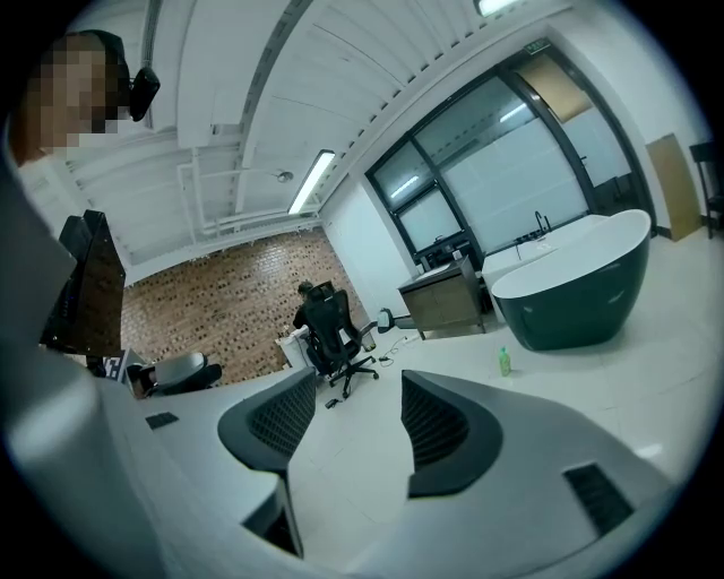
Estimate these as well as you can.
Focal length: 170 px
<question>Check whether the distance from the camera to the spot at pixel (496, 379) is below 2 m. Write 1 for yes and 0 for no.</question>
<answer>1</answer>
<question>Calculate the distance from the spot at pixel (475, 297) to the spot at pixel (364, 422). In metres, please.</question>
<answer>Approximately 1.53 m</answer>
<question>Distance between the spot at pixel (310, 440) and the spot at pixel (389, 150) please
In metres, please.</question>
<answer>Approximately 3.67 m</answer>
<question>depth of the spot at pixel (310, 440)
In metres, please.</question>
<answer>Approximately 1.16 m</answer>
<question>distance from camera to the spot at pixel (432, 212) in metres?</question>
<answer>Approximately 2.20 m</answer>
